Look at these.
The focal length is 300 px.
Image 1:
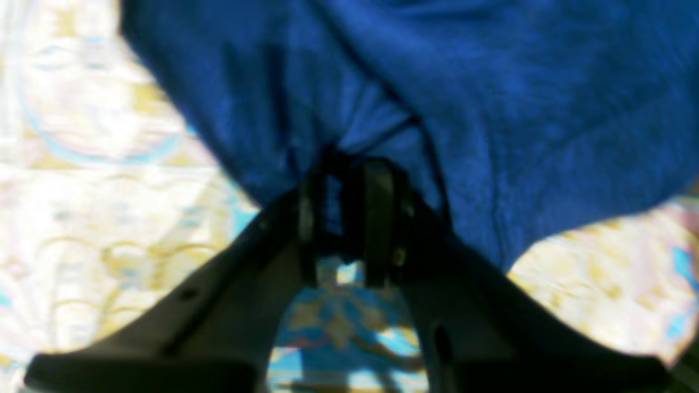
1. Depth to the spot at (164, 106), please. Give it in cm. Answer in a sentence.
Measured from the camera, the spot at (164, 106) is 11.6 cm away.
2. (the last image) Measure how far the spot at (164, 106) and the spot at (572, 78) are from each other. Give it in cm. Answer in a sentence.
The distance of the spot at (164, 106) from the spot at (572, 78) is about 15.8 cm.
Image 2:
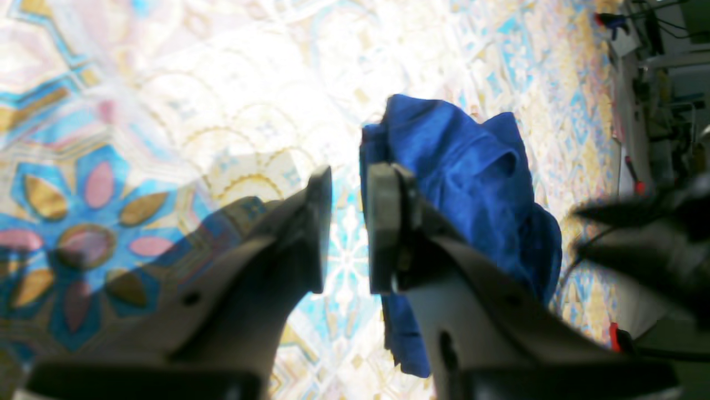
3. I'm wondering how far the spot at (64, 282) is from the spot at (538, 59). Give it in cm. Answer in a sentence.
A string stretched from the spot at (538, 59) to the spot at (64, 282) would measure 54.3 cm.
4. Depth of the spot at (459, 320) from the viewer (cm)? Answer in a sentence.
The range from the camera to the spot at (459, 320) is 7.1 cm.
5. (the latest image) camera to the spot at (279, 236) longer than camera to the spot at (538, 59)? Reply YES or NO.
NO
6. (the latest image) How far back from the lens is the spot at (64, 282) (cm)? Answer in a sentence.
The camera sees the spot at (64, 282) at a depth of 11.0 cm.
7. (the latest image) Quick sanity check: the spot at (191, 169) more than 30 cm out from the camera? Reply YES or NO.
NO
